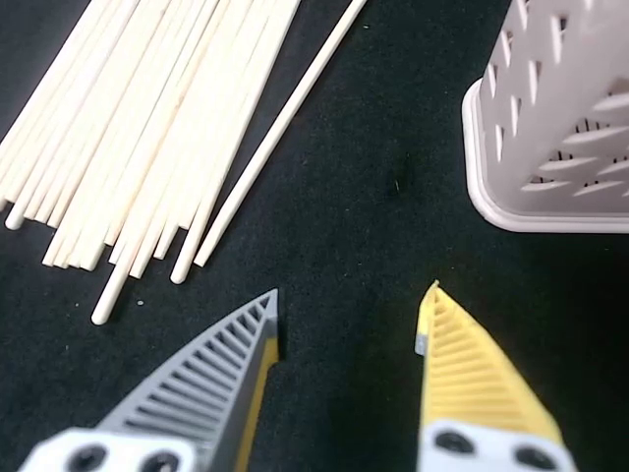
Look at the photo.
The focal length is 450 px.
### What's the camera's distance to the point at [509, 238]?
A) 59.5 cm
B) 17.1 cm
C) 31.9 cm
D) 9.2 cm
B) 17.1 cm

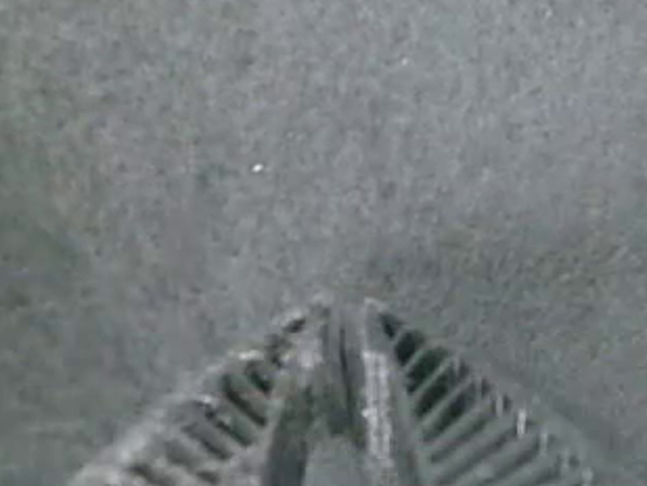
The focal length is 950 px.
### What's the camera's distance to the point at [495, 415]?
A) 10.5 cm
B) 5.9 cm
A) 10.5 cm

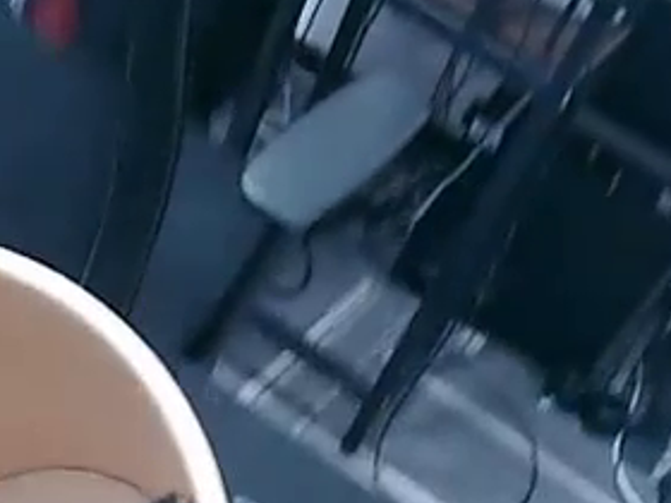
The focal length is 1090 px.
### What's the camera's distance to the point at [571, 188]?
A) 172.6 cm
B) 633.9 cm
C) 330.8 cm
A) 172.6 cm

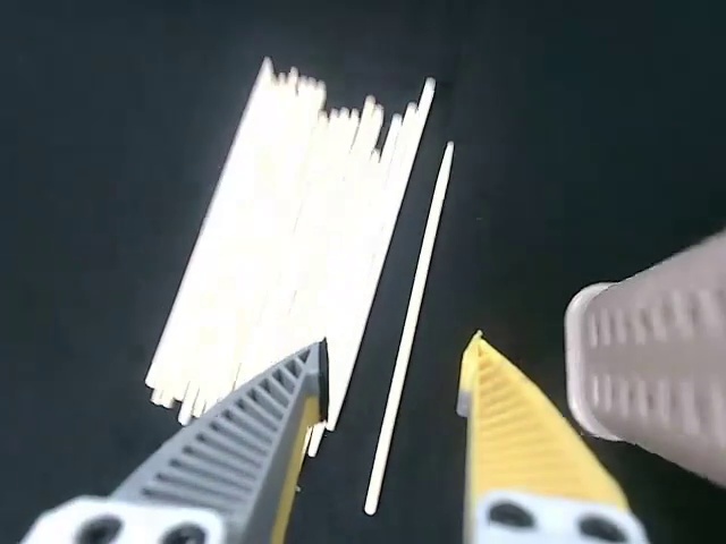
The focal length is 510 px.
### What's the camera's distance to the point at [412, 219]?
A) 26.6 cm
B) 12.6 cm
A) 26.6 cm

